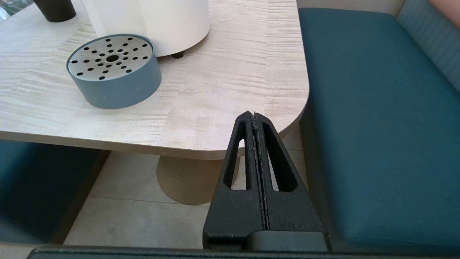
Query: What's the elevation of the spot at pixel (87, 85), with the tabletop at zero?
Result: 4.1 centimetres
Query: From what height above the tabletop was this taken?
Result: 23.5 centimetres
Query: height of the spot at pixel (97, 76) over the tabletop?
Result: 4.8 centimetres
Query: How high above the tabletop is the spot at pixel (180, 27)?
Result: 5.5 centimetres
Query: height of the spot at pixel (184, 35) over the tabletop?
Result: 4.2 centimetres
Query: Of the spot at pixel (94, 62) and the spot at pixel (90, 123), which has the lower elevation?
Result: the spot at pixel (90, 123)
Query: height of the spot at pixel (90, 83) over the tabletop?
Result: 4.5 centimetres
